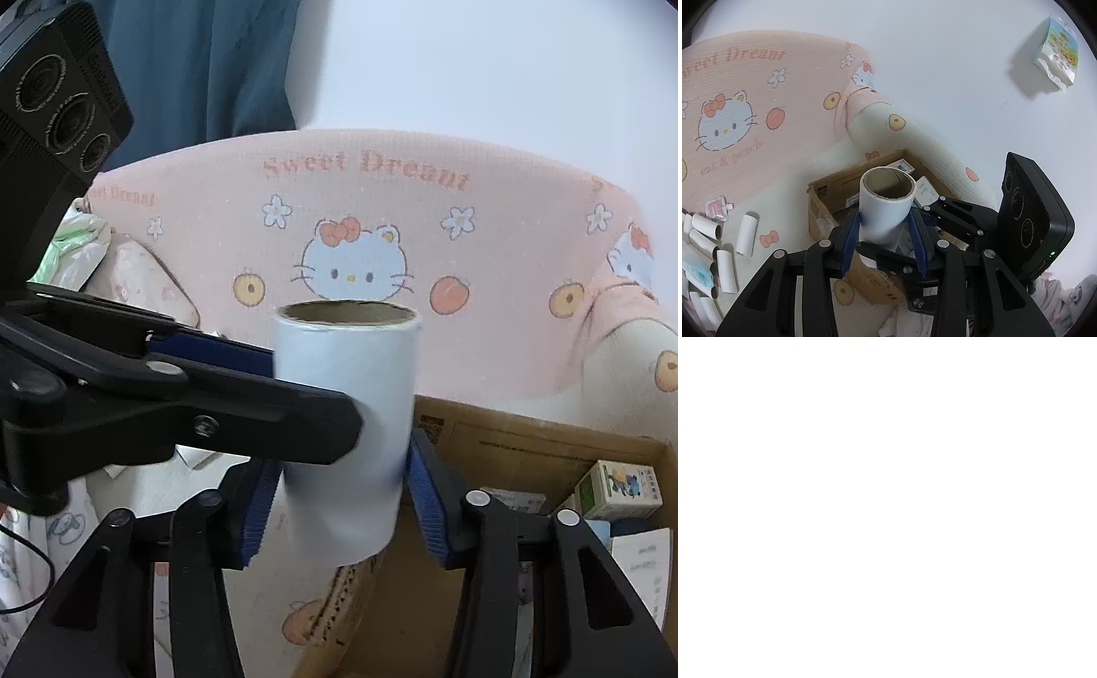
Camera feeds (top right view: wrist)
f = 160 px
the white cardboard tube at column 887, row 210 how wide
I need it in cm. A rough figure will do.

~4 centimetres

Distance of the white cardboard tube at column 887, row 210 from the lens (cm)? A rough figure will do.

~11 centimetres

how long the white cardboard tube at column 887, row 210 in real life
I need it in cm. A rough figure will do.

~6 centimetres

